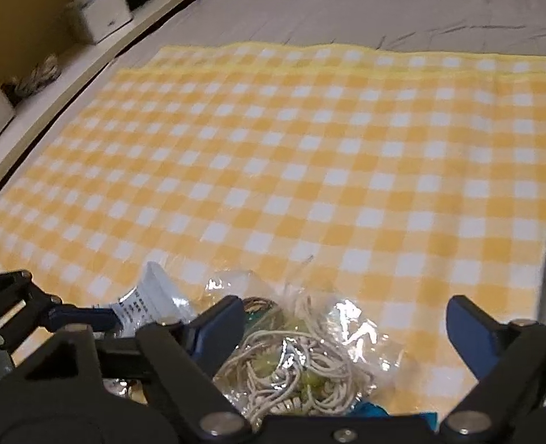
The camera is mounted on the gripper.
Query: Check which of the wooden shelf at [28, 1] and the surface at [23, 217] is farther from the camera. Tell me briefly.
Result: Probably the wooden shelf at [28, 1].
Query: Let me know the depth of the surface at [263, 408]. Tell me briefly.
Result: Approximately 8.2 in.
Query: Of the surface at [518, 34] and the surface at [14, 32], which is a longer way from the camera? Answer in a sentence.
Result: The surface at [14, 32] is the more distant one.
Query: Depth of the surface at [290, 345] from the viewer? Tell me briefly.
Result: Depth: 8.8 in.
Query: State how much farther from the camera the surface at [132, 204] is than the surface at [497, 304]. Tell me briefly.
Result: About 6.3 in further away.
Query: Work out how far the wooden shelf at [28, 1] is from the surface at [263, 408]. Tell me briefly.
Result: About 33.9 in.
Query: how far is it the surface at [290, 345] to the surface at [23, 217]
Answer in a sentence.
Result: It comes to 14.1 in.
